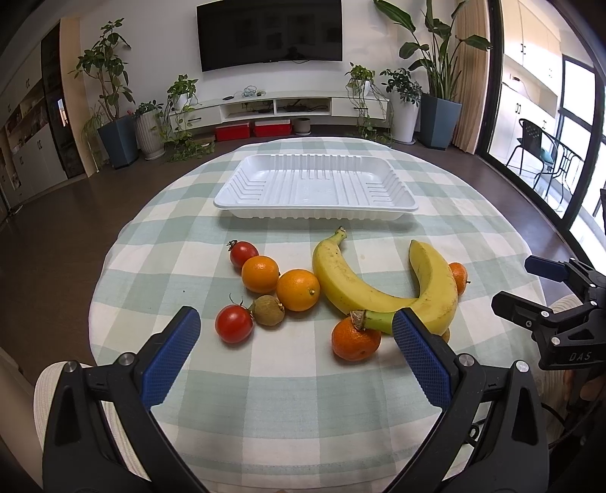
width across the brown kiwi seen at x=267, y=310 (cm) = 3.0
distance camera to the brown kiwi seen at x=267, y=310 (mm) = 205
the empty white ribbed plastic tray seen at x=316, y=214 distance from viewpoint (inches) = 12.7
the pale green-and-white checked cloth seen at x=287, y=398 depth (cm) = 15.9
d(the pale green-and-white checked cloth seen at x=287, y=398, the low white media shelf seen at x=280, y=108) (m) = 2.479
